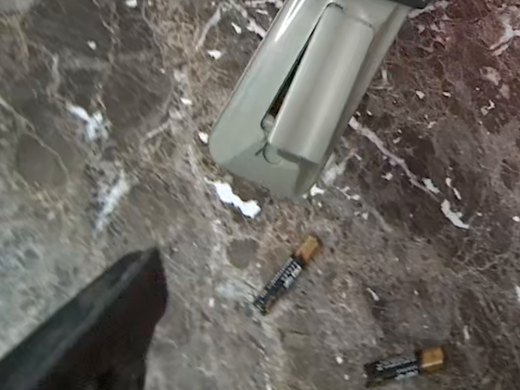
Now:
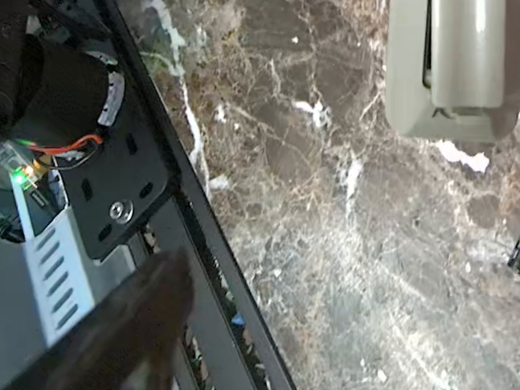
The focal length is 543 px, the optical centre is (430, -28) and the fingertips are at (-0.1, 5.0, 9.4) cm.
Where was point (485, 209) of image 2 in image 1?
[244, 251]
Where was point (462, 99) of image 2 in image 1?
[292, 147]
